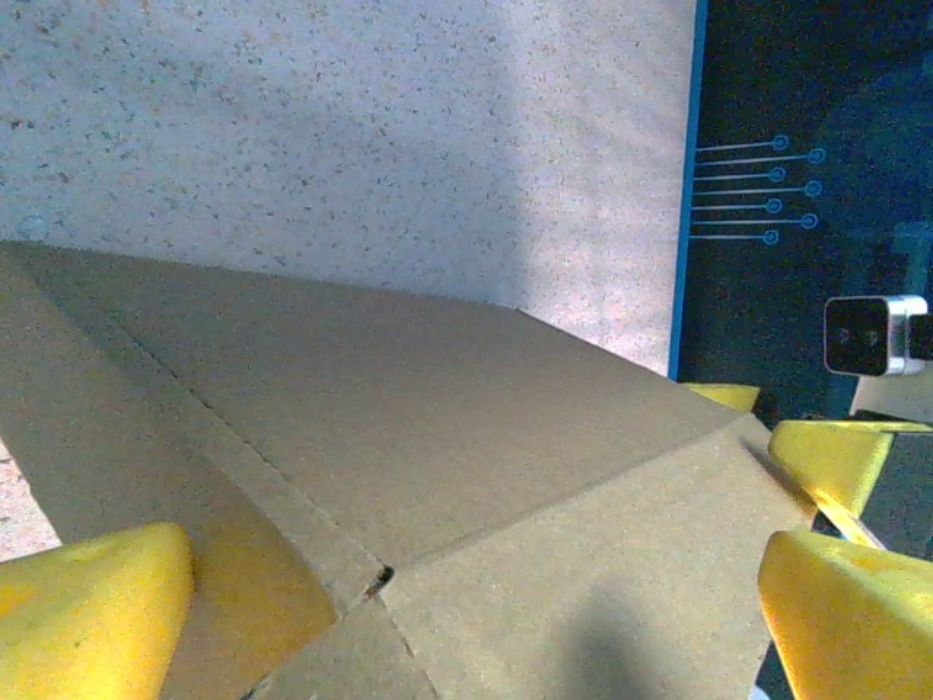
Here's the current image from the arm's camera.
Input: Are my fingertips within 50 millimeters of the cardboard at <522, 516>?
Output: yes
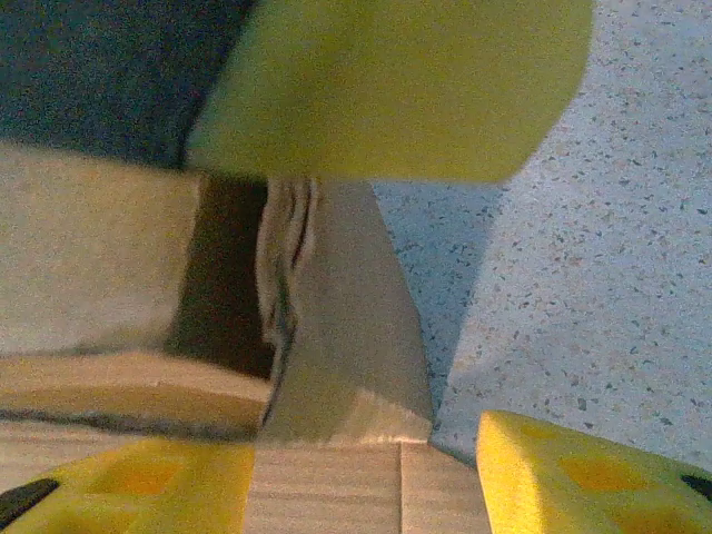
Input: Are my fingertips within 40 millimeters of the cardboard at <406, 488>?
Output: no
